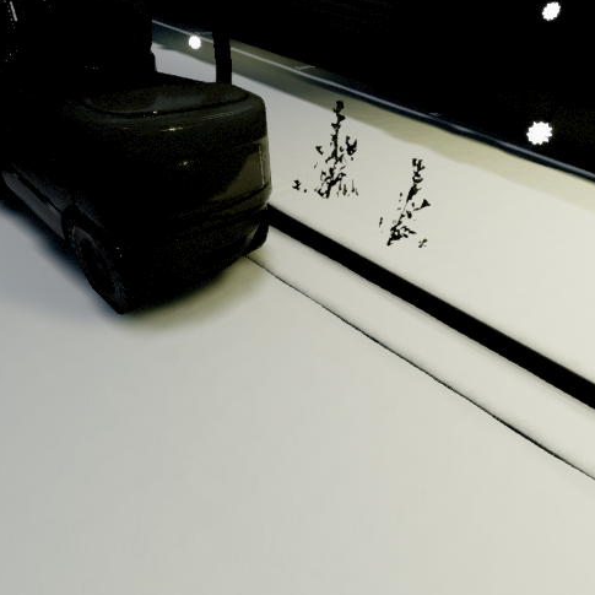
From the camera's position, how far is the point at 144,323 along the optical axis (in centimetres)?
236

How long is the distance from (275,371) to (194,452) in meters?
0.59

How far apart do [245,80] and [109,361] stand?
4.88m

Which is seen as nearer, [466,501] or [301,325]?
[466,501]

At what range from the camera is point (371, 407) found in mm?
2120

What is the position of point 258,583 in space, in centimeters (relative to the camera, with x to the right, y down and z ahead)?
(-15, 107, 150)

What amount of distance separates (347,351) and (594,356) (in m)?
1.38

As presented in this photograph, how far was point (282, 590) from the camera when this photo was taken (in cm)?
149

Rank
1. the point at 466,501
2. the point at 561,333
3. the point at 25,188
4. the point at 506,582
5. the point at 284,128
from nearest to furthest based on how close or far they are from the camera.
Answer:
1. the point at 506,582
2. the point at 466,501
3. the point at 561,333
4. the point at 25,188
5. the point at 284,128

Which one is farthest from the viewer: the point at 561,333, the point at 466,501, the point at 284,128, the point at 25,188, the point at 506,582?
the point at 284,128

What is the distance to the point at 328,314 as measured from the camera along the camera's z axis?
8.52ft

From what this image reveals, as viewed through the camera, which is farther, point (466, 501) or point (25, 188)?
point (25, 188)

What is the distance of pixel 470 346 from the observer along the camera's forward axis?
2.44 m

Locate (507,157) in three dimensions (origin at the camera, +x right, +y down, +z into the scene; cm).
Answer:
(251, -168, 458)

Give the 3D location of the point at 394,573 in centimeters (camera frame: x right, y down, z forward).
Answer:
(38, 109, 157)

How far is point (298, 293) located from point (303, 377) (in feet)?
2.27

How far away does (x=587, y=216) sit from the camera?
3632 mm

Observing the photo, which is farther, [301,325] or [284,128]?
[284,128]

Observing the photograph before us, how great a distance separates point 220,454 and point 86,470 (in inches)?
21.9

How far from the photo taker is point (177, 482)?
5.67 feet

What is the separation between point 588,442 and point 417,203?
84.3 inches

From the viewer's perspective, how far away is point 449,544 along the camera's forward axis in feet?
5.47

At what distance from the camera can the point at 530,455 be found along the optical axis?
79.2 inches
